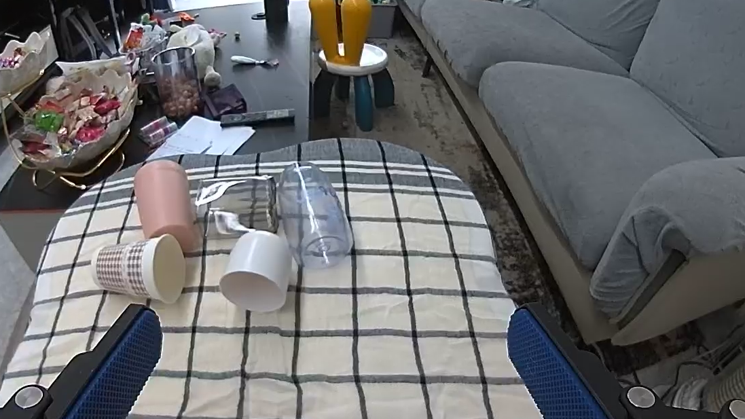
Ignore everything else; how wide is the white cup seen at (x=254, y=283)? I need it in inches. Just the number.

2.4

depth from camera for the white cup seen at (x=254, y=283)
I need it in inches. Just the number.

15.4

